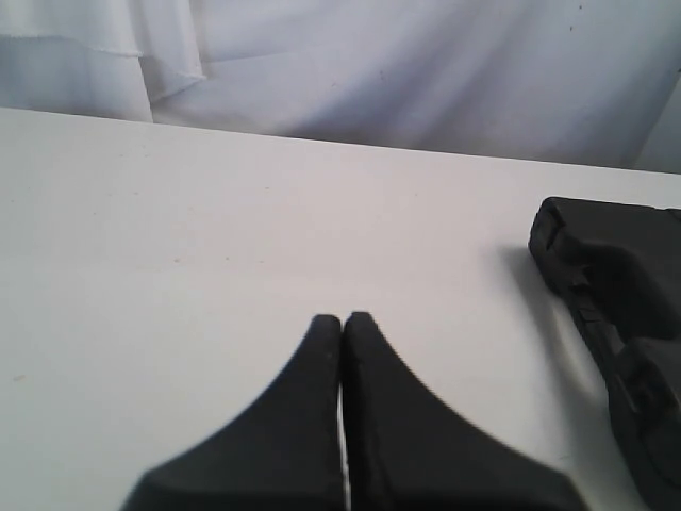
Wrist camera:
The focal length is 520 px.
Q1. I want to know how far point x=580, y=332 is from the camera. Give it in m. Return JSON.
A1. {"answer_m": 0.374}

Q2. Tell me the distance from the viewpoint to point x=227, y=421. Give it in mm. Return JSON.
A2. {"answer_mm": 317}

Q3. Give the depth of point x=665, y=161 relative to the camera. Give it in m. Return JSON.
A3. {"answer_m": 0.919}

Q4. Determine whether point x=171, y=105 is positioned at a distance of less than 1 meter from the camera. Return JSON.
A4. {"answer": true}

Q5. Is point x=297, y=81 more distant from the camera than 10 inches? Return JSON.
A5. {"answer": true}

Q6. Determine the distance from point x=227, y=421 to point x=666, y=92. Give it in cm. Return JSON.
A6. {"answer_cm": 89.5}

